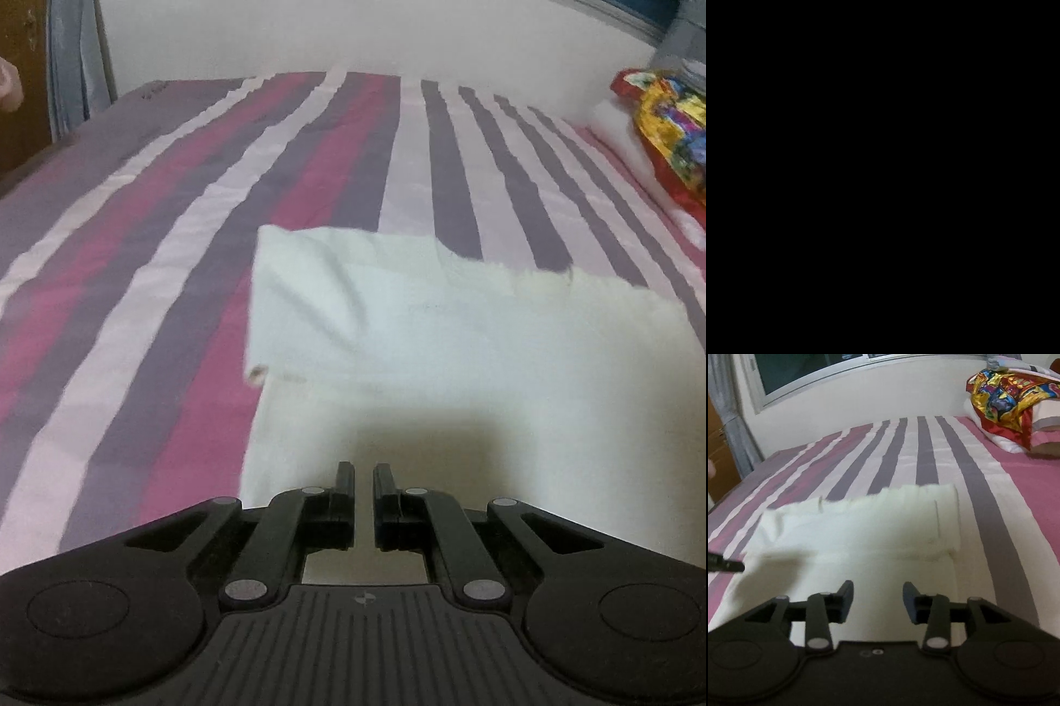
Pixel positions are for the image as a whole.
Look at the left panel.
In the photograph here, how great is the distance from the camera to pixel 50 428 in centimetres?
21.8

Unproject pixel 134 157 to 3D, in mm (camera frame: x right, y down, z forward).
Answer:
(-345, -312, 522)

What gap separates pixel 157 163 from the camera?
0.500 metres

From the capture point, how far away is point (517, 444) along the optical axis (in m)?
0.231

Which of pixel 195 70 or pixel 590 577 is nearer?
pixel 590 577

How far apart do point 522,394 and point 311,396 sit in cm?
13.9

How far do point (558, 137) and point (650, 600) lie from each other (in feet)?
3.170

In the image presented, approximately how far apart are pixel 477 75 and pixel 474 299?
100.2 centimetres

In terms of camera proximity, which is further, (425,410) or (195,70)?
(195,70)

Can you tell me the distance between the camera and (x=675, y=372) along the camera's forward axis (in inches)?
11.25

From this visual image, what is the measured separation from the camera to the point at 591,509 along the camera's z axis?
0.202 meters

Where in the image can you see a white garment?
[474, 347]

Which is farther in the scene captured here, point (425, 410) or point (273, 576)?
point (425, 410)

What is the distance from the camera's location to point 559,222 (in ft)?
1.441

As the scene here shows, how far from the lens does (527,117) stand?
0.836 m

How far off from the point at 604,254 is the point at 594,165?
0.418 metres

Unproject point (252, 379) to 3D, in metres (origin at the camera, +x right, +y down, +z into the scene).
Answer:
(-0.063, 0.016, 0.250)

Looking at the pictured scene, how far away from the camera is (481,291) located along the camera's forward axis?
0.325 meters
